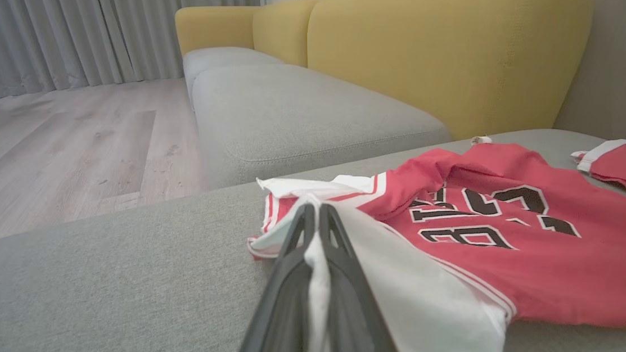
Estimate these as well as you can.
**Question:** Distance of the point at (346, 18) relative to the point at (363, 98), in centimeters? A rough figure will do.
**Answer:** 53 cm.

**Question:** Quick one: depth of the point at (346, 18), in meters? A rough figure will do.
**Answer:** 1.12 m.

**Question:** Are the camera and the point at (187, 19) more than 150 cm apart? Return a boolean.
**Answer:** True

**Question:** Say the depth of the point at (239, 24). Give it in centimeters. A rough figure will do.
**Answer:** 242 cm.

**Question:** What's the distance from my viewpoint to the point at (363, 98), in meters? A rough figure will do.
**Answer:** 0.78 m.

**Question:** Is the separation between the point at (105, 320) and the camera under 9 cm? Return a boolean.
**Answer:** False

